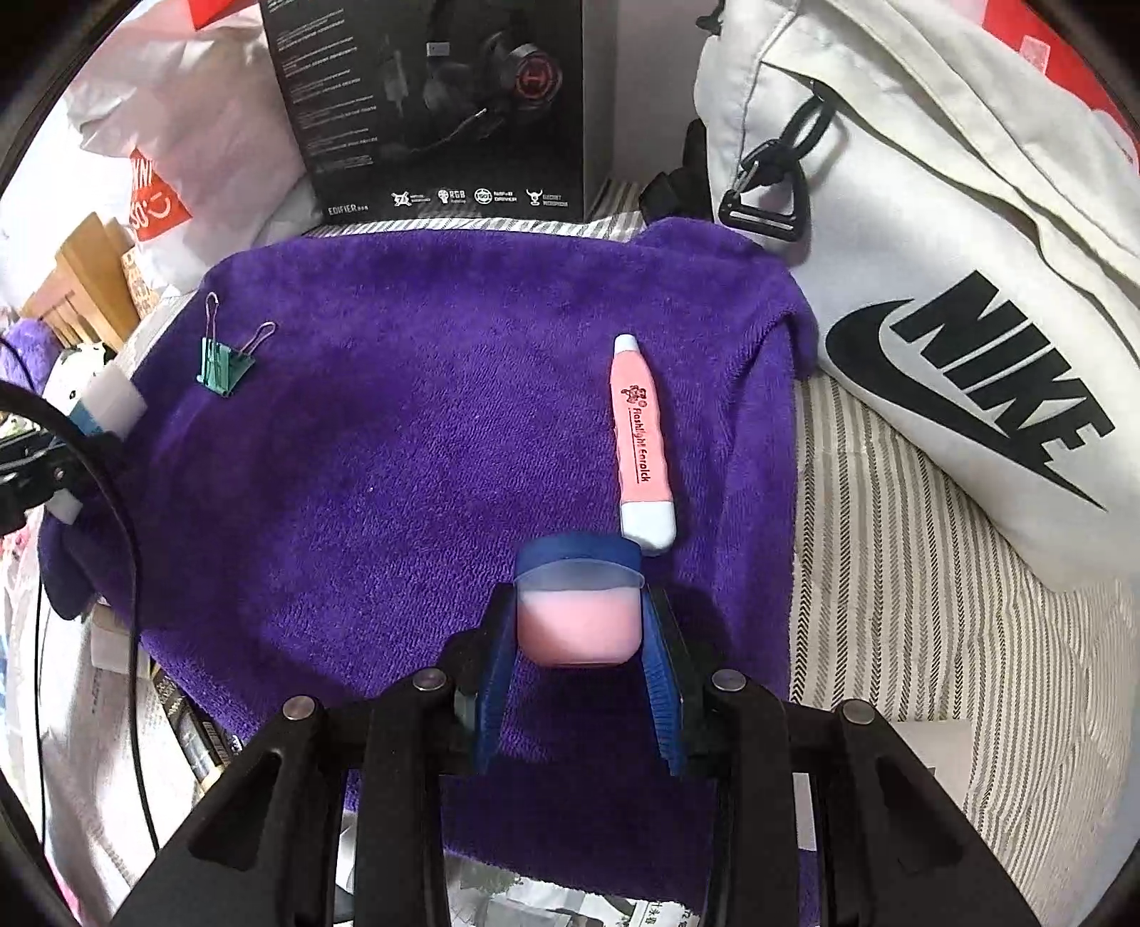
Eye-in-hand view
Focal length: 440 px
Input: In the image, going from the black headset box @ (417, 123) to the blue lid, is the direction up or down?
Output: down
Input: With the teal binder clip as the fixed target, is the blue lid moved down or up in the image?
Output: up
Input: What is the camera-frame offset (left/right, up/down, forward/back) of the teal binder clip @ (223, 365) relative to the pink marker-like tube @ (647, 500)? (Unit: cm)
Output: left by 20.8, up by 6.8, forward by 3.7
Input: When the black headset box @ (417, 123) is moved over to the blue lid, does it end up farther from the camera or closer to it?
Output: closer
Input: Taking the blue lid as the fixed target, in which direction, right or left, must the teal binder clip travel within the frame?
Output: right
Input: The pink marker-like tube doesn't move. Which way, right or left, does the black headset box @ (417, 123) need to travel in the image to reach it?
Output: right
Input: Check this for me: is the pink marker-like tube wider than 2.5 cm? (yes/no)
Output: no
